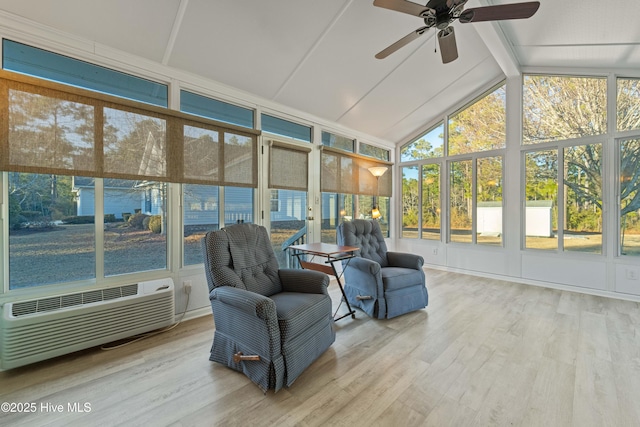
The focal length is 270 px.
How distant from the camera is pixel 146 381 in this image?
1846 mm

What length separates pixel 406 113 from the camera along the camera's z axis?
15.6 ft

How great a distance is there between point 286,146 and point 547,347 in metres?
3.39

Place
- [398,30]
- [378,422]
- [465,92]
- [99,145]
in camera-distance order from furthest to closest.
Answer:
1. [465,92]
2. [398,30]
3. [99,145]
4. [378,422]

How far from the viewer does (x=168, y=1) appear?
215 centimetres

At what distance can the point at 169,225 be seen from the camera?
2793 mm

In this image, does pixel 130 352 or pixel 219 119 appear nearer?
pixel 130 352

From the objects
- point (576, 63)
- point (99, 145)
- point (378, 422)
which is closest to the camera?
point (378, 422)

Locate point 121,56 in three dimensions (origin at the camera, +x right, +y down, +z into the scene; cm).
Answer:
(-178, -141, 246)

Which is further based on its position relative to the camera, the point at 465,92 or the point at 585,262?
the point at 465,92

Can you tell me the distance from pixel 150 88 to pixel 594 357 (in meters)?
4.50

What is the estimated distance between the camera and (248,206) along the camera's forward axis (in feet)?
11.2

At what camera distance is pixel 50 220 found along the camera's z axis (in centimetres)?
223

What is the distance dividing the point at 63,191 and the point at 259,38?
7.18ft

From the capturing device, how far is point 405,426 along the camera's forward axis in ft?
4.84

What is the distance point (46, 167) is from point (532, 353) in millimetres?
4051

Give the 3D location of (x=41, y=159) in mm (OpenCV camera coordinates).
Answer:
(-2099, -407, 2070)

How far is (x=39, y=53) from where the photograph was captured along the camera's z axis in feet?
7.11

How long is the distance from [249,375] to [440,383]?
4.20 ft

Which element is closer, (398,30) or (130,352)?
(130,352)

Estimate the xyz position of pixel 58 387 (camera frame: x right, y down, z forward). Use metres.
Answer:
(-1.71, 1.14, 1.79)

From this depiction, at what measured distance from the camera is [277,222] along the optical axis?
371cm

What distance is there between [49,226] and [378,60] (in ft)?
12.1
